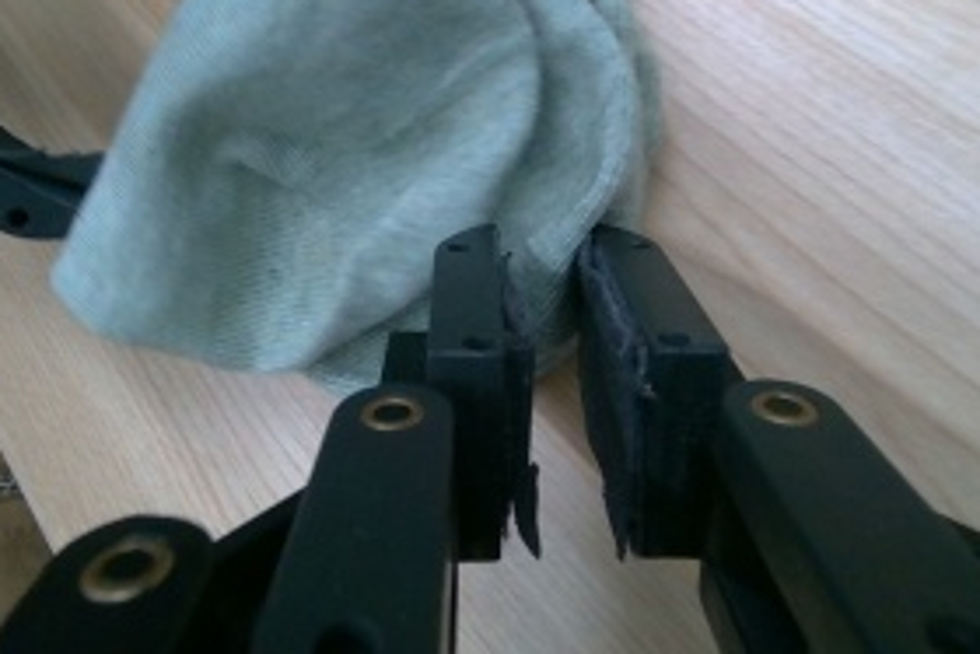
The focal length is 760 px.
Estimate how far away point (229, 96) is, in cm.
9.6
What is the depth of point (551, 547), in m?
0.11
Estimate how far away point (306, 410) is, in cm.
13.3
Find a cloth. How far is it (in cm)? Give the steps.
Pixel: (369, 110)
Edges: (161, 41), (583, 236)
Apparent size = sqrt((583 - 161)^2 + (236 - 41)^2) = 465 px
Actual size ≈ 5.8 cm
Depth = focal length * actual size / apparent size = 760 * 5.8 / 465 = 9.5 cm
